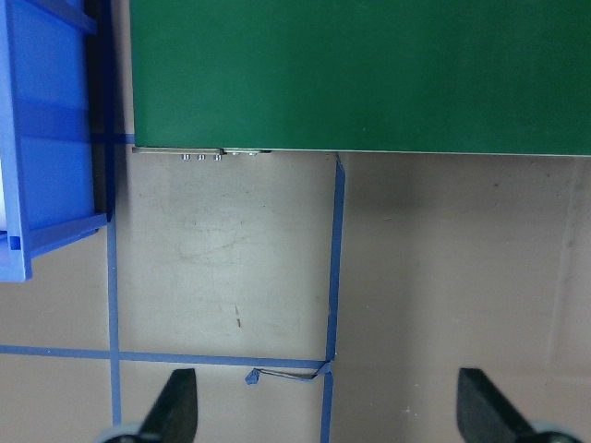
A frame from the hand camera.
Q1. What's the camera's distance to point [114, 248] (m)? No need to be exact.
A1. 0.46 meters

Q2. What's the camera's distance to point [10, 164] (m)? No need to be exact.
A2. 0.31 meters

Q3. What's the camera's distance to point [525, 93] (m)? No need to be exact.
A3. 0.36 meters

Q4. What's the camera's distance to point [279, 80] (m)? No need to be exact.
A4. 0.36 meters

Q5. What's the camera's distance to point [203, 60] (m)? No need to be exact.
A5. 0.36 meters

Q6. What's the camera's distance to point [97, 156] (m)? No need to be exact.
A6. 0.44 meters

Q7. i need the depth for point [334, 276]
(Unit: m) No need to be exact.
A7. 0.46 meters

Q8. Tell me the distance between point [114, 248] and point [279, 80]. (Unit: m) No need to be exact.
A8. 0.25 meters

